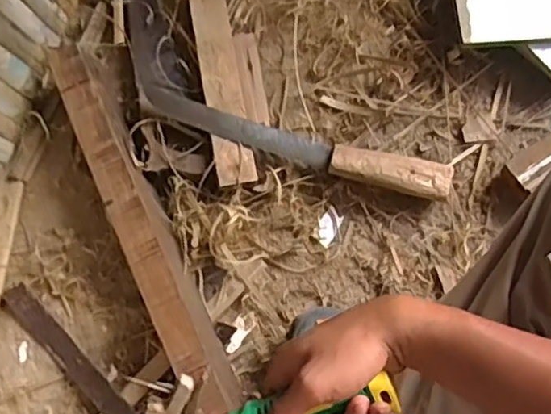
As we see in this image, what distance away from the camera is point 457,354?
15.10 inches

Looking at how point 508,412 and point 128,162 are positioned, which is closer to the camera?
point 508,412

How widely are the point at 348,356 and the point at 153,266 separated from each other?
35.7 cm

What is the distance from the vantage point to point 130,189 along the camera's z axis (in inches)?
28.36

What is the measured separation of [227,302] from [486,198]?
1.134 feet

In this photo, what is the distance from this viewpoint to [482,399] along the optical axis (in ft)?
1.267

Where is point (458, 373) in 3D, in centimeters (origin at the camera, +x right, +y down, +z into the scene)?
(12.3, 11.2, 38.8)

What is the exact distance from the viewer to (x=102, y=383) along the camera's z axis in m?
0.748

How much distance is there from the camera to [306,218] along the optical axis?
75.5 centimetres

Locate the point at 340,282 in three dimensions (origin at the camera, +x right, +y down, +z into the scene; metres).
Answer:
(0.083, 0.094, 0.745)

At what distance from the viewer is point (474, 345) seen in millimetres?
378

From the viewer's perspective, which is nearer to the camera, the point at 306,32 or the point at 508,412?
the point at 508,412

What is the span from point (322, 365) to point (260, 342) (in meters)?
0.358

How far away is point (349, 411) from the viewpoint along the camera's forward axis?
1.373 feet

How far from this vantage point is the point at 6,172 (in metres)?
0.795

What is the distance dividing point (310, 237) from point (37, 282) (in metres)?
0.323

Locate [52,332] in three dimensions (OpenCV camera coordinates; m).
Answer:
(-0.252, 0.147, 0.759)

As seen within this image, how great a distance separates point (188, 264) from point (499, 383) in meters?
0.447

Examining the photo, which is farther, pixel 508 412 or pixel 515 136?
pixel 515 136

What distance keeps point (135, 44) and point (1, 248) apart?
29.4 cm

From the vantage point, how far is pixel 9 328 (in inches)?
30.17
